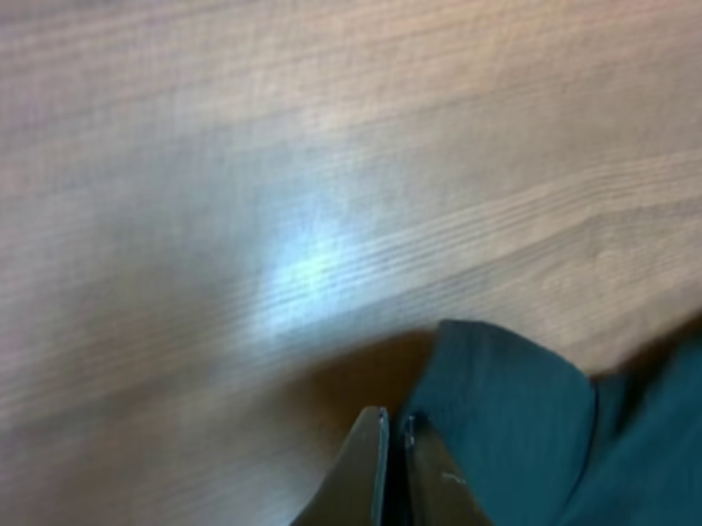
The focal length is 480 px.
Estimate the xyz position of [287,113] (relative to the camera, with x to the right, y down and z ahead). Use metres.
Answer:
(-0.028, -0.068, 0.219)

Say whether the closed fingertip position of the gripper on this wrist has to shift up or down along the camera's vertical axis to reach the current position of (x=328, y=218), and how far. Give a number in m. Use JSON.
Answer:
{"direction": "up", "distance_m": 0.054}

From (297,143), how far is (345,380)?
10.9cm

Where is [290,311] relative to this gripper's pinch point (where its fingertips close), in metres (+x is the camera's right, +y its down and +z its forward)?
(-0.034, -0.013, 0.116)

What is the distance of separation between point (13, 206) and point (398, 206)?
0.154 m

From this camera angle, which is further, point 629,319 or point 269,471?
point 629,319

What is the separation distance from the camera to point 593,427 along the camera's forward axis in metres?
0.237

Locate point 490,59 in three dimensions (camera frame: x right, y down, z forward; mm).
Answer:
(74, -109, 246)

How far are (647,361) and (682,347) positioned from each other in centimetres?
2.6

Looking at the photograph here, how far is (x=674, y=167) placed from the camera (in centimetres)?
26.8

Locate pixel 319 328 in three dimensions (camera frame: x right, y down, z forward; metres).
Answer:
(-0.013, 0.029, 0.212)

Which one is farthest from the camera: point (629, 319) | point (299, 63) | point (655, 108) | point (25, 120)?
point (655, 108)

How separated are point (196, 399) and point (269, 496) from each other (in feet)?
0.165

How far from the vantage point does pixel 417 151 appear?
0.760 feet

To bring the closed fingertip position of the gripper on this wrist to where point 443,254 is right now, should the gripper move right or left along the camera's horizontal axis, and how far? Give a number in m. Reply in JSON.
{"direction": "right", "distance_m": 0.037}

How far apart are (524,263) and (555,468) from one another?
101 millimetres

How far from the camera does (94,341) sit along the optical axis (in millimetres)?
193

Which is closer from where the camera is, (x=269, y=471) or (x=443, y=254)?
(x=269, y=471)

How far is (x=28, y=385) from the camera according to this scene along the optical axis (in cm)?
18.7

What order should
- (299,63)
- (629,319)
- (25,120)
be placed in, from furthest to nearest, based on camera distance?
(629,319) > (299,63) > (25,120)

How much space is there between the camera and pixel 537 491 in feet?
0.708

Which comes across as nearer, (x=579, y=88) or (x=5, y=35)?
(x=5, y=35)

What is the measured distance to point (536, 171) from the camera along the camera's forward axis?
0.805ft

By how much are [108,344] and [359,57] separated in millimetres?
167

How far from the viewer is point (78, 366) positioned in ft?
0.626

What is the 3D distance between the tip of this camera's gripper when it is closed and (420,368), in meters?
0.129

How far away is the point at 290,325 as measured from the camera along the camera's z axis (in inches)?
8.26
